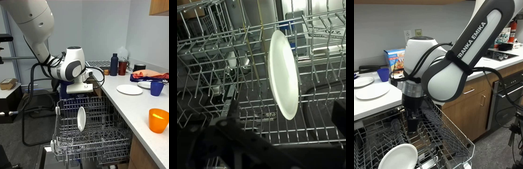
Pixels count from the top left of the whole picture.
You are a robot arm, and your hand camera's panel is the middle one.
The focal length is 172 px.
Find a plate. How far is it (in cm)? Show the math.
Position in the image: (283, 75)
Opposite edges: (277, 30), (288, 119)
Span in pixels = sqrt((288 - 277)**2 + (119 - 30)**2) = 90 px
True span ~ 18.0 cm
Distance from the camera = focal length * true span / span in pixels = 172 * 18.0 / 90 = 34.4 cm
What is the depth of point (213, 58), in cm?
45.4
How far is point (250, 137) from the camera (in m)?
0.094
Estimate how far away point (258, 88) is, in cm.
51.4
